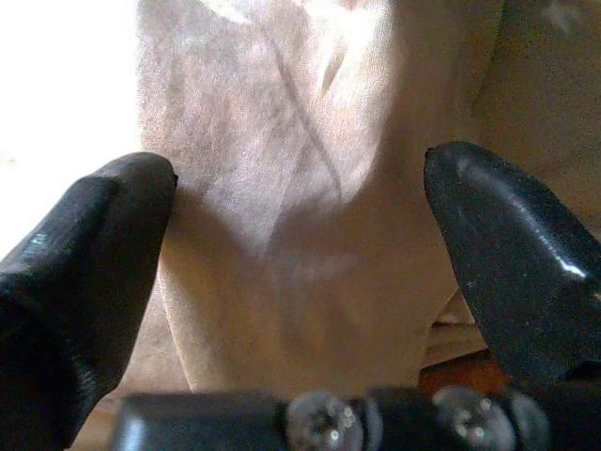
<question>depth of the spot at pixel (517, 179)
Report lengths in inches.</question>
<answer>I'd estimate 2.8 in.</answer>
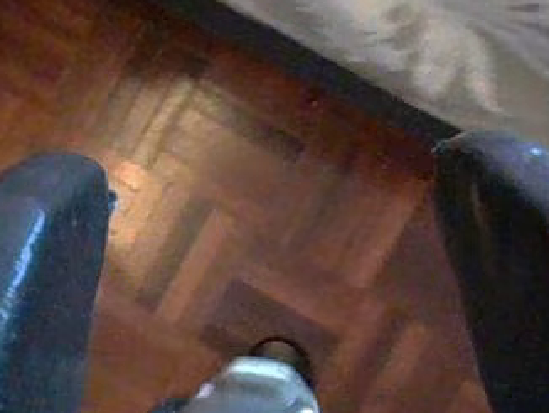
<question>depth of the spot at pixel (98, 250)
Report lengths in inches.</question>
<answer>I'd estimate 3.7 in.</answer>
